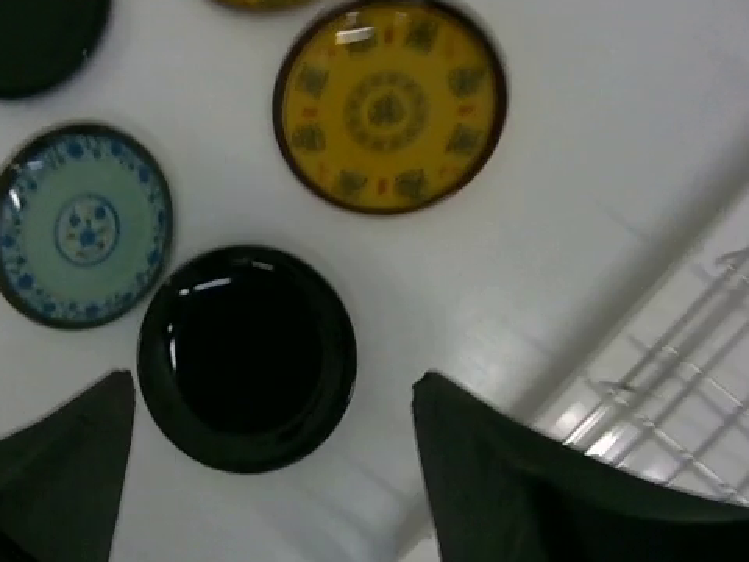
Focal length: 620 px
Left or right: where is the dish rack at <688, 383> relative to the jaws? Reply in plain English.
=> With respect to the fingers, the dish rack at <688, 383> is located on the right.
How far ahead, along the approach direction, is the dish rack at <688, 383> from the gripper fingers? Reply in plain English.
=> Counting only the direction the gripper points, the dish rack at <688, 383> is ahead of the jaw tips by 0.109m.
